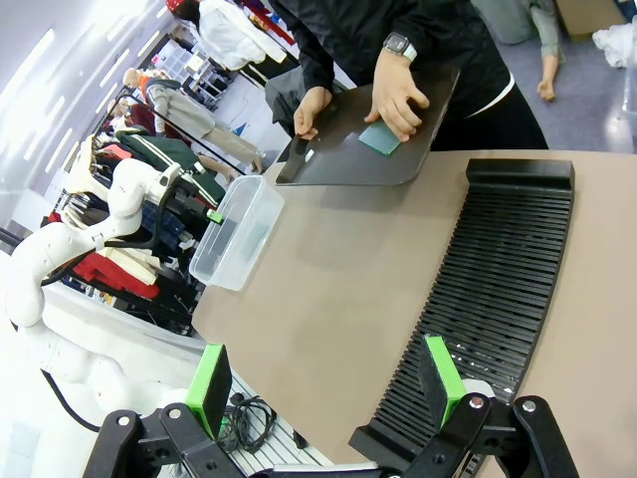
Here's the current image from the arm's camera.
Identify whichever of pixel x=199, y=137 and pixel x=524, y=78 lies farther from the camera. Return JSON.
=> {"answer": "pixel x=199, y=137"}
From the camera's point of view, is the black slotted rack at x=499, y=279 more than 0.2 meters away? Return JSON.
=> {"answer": true}
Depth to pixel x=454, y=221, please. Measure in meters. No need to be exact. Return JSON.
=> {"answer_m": 0.57}
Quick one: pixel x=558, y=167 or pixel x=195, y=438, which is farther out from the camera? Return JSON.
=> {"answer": "pixel x=558, y=167"}
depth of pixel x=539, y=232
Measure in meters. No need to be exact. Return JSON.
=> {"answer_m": 0.43}
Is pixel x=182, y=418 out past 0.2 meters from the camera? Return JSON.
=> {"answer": false}
